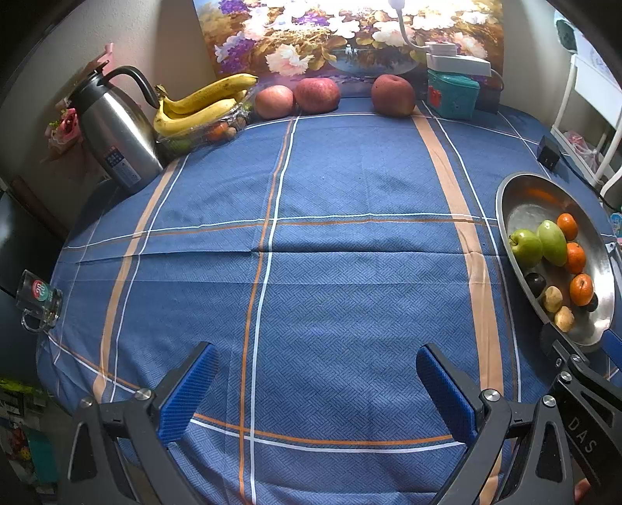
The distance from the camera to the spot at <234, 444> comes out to 6.2 inches.
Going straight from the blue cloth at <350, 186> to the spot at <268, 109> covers 9.2 inches.
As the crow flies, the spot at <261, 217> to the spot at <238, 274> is 2.8 inches.
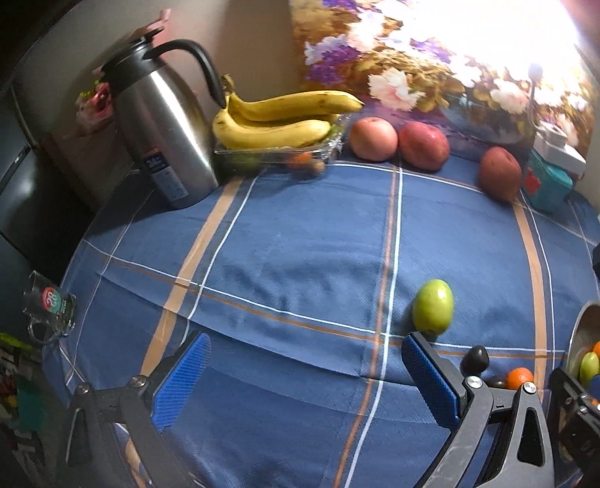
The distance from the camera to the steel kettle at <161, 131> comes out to 8.5 inches.
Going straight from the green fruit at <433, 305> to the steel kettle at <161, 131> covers 14.0 inches.
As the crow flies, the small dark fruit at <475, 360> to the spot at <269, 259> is 9.2 inches.
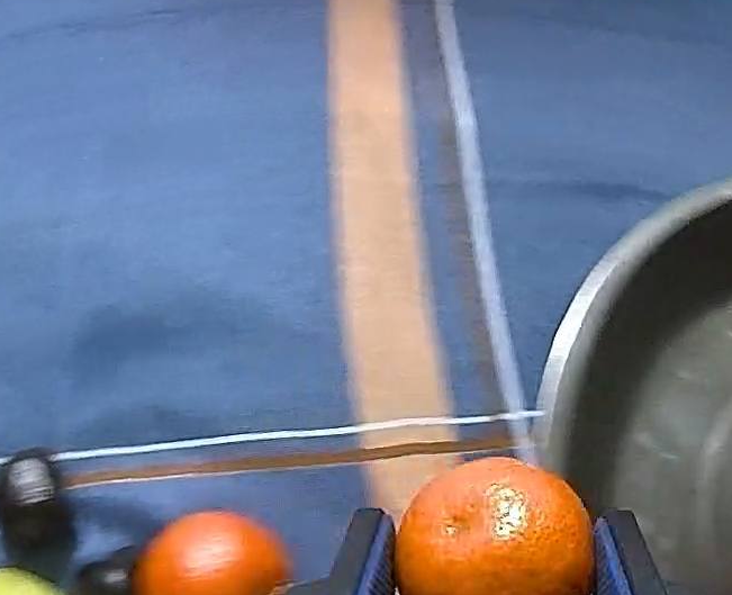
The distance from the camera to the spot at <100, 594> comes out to 6.0 inches.
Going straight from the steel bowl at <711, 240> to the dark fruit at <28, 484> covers 8.5 inches.
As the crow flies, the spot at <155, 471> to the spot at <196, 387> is 1.1 inches.
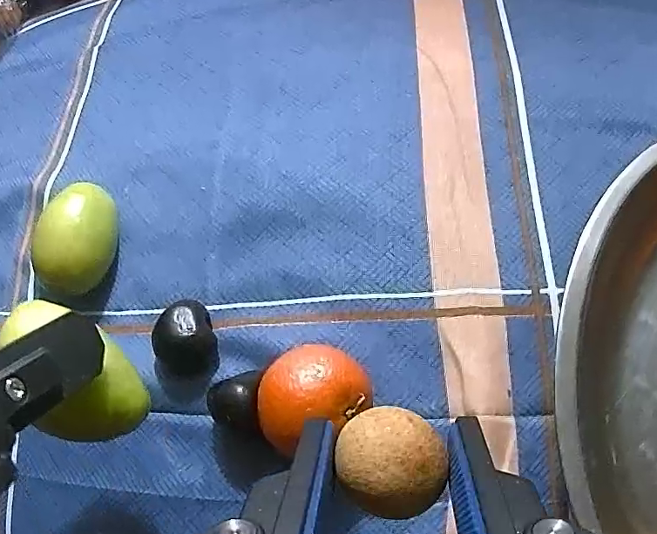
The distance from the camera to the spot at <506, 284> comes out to 7.7 inches.
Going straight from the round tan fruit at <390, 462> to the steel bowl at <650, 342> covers 5.1 inches.
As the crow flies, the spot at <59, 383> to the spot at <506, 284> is 6.1 inches.
